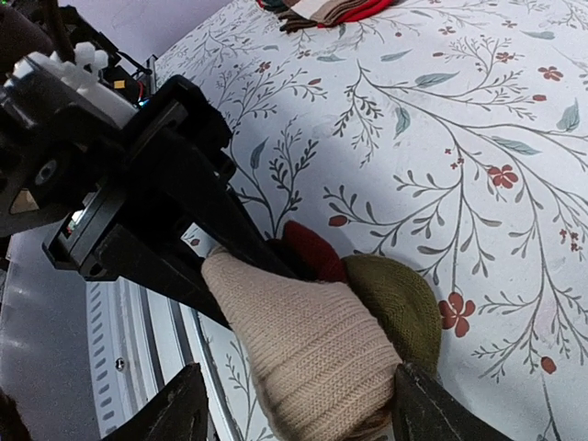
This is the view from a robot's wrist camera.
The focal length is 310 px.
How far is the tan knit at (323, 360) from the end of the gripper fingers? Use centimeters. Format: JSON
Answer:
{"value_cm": 1.5}
